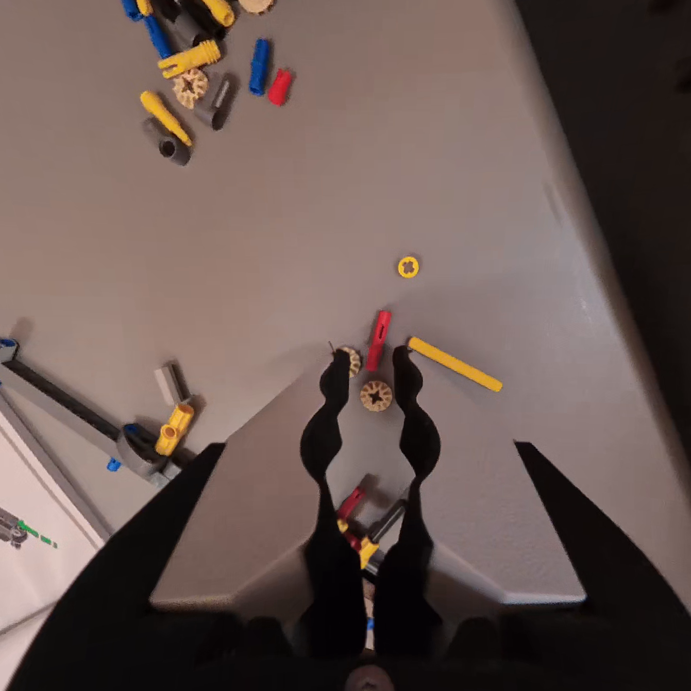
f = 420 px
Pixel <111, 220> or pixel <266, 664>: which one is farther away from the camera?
It's pixel <111, 220>.
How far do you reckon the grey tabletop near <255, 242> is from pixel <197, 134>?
They're about 4.3 cm apart.
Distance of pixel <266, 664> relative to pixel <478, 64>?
Roughly 17.6 cm in a straight line.
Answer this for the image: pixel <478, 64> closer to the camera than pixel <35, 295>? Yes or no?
yes
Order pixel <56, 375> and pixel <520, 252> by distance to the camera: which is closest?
Going with pixel <520, 252>.
